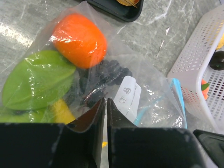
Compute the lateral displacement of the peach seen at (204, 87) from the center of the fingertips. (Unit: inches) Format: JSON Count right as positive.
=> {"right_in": 10}
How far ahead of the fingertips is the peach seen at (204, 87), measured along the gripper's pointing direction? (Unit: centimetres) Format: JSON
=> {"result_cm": 15}
